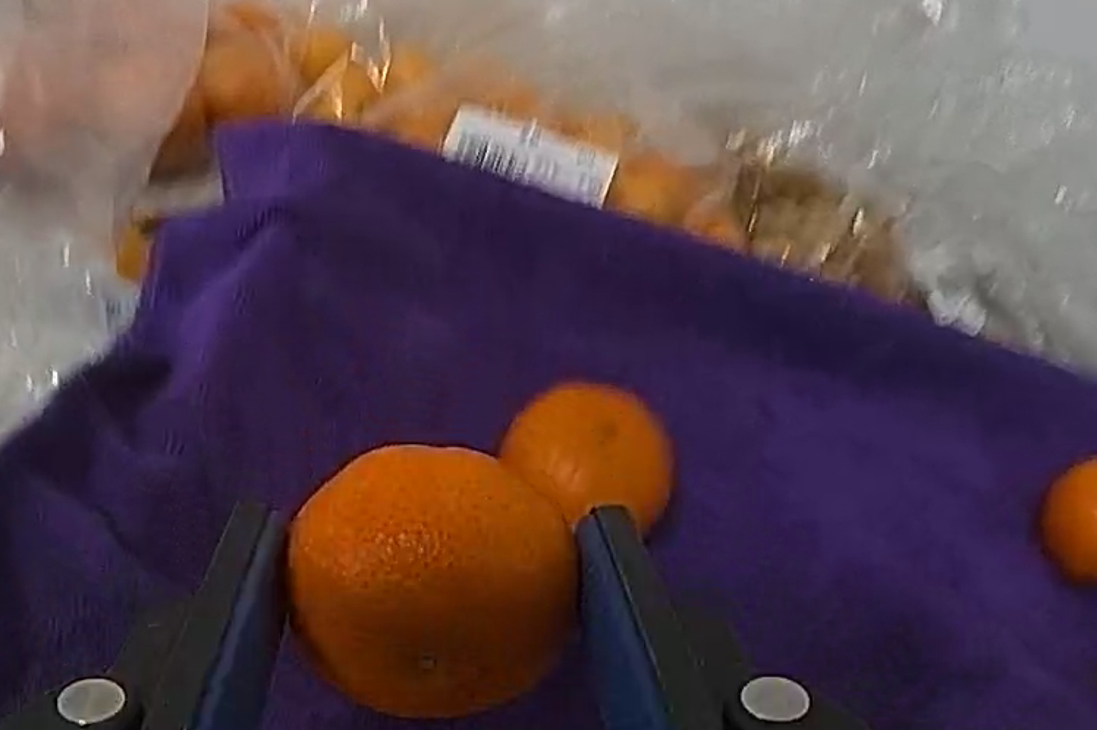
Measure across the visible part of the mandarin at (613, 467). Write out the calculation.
Actual span: about 3.9 cm
Edge pixels: (536, 398), (663, 512)
Apparent span = sqrt((663 - 536)^2 + (512 - 398)^2) = 171 px
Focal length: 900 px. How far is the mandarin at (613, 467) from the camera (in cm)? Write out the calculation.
Depth = focal length * actual span / apparent span = 900 * 3.9 / 171 = 20.5 cm
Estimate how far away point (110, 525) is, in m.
0.14
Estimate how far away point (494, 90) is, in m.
0.31
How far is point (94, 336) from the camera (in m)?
0.21
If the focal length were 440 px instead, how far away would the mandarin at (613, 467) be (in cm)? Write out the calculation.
Depth = focal length * actual span / apparent span = 440 * 3.9 / 171 = 10.0 cm
